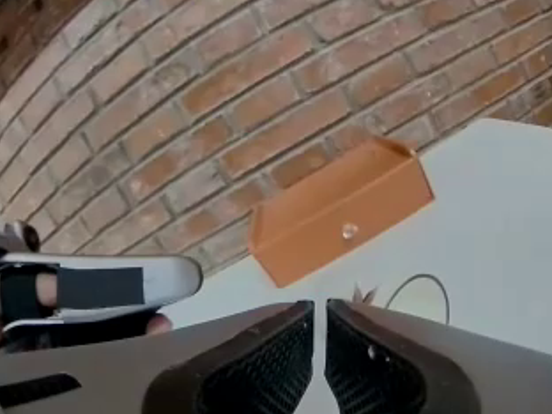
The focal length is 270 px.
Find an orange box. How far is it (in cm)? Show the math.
Pixel: (333, 211)
Edges: (255, 257), (418, 160)
Size in the image = √((418 - 255)² + (257 - 160)²) = 190 px
Actual size ≈ 23.9 cm
Distance = focal length × actual size / size in the image = 270 × 23.9 / 190 = 34.0 cm
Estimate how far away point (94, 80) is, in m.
0.369
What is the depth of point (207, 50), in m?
0.385
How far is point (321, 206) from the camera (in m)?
0.340
